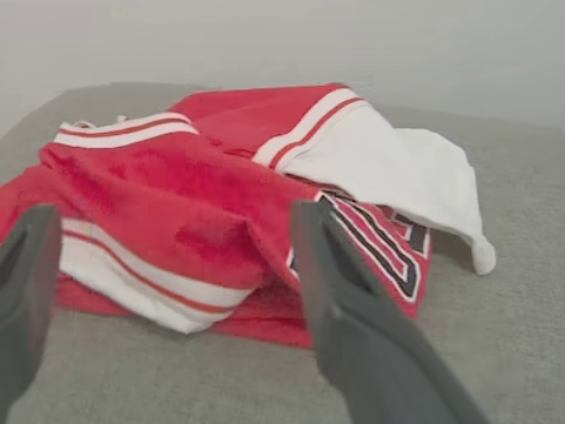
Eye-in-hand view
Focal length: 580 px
distance from camera to the surface at column 123, row 255:
10 in.
d(the surface at column 553, row 406, the surface at column 383, row 315):
8 in.
depth of the surface at column 516, row 170:
16 in.
the surface at column 136, row 127 distance to camera:
11 in.
the surface at column 383, row 315 range from camera:
3 in.
the surface at column 553, row 406 observed depth:
11 in.
the surface at column 492, row 381 camera range:
11 in.
